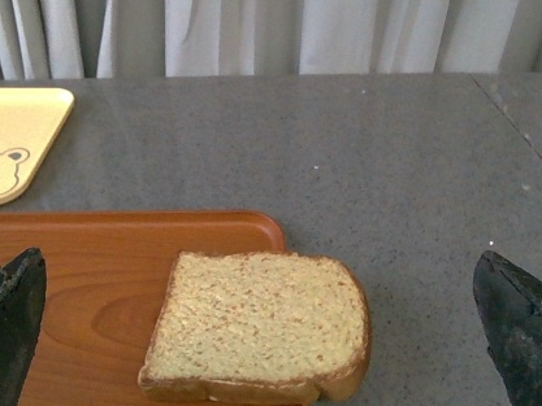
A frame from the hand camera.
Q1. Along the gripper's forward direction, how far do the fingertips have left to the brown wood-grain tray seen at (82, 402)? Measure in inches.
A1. About 4.9 in.

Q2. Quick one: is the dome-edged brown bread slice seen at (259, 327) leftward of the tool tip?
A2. no

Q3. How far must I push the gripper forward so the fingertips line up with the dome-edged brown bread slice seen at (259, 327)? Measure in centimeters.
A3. 15.8 cm along the approach axis.

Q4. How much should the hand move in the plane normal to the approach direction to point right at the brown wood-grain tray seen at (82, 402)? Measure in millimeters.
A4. The gripper should go 93 mm to the left and 231 mm down.

